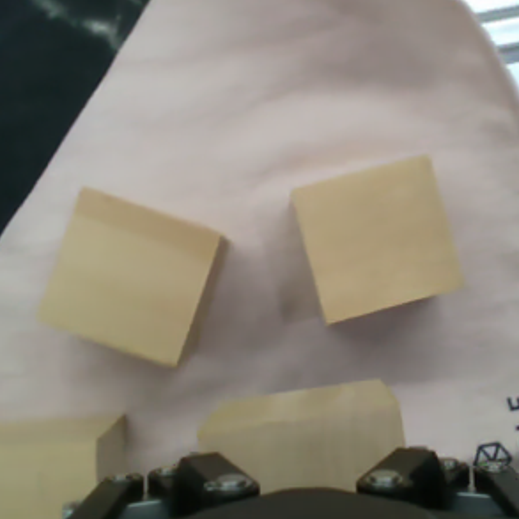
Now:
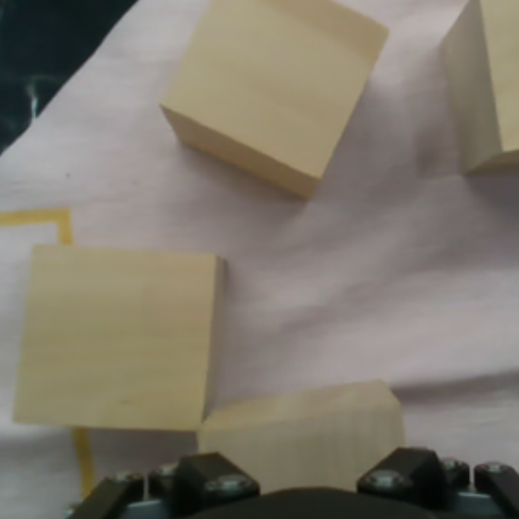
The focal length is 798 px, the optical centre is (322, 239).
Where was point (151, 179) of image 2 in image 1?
[53, 353]
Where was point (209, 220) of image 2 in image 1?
[106, 382]
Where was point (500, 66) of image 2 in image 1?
[316, 253]
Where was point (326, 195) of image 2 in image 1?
[206, 349]
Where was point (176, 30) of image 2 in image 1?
[60, 223]
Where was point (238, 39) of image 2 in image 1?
[94, 258]
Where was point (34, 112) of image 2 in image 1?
out of view
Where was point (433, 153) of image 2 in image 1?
[292, 301]
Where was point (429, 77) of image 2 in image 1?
[283, 235]
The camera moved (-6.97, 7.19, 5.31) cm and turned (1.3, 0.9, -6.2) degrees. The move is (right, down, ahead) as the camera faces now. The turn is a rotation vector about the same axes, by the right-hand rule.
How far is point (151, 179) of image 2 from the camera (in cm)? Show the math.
Match in image 1: (53, 353)
Lens distortion: small
With the camera's turn undone = (53, 353) rotated by (-1.3, -0.9, 6.2) degrees = (26, 341)
Shift in y = 341 - 179 = 162 px
Pixels from centre = 341 - 239 = 102 px
Depth = (focal length · move down - pixels from centre · move ahead) / shift = (798 · 7.19 - 102 · 5.31) / 162 = (5737.62 - 541.62) / 162 = 5196 / 162 = 32.1 cm
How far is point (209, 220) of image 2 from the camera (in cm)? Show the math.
Match in image 1: (106, 382)
Lens distortion: small
With the camera's turn undone = (106, 382) rotated by (-1.3, -0.9, 6.2) degrees = (76, 376)
Shift in y = 376 - 220 = 156 px
Pixels from centre = 376 - 239 = 137 px
Depth = (focal length · move down - pixels from centre · move ahead) / shift = (798 · 7.19 - 137 · 5.31) / 156 = (5737.62 - 727.47) / 156 = 5010.15 / 156 = 32.1 cm
